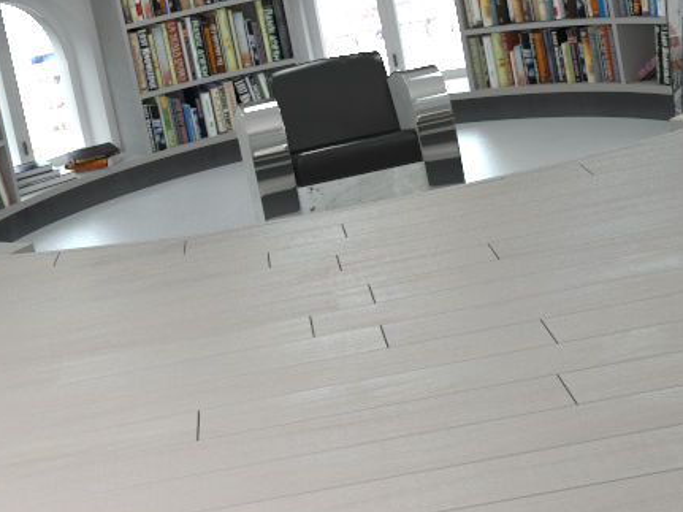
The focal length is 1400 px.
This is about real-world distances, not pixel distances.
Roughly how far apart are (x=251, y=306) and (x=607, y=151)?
1.19m

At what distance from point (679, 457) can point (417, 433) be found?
0.40 meters

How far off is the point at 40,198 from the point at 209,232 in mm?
3780

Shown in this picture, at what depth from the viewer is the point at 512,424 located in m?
2.17

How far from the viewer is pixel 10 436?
247 centimetres

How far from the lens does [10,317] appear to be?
3.18m

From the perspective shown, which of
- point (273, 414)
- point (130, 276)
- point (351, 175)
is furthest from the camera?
point (351, 175)

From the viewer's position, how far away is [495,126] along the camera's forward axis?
758 cm

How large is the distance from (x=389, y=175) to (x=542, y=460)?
144 inches

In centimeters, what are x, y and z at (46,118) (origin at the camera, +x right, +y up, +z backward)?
(-585, 271, -2749)

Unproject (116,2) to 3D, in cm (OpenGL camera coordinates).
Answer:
(-121, 136, -742)

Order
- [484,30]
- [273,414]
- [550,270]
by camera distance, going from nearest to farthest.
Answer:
[273,414], [550,270], [484,30]

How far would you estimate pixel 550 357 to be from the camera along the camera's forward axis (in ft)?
7.88

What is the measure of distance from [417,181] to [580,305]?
3082 millimetres

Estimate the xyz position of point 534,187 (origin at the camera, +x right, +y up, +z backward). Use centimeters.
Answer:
(46, 17, -346)

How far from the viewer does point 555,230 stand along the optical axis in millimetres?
3085

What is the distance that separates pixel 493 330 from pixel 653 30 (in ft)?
16.3

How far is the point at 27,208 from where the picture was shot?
7.10m

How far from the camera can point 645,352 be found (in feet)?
7.72

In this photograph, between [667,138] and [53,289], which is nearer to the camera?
[53,289]

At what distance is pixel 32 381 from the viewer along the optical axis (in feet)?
8.95

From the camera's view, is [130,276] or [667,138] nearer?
[130,276]
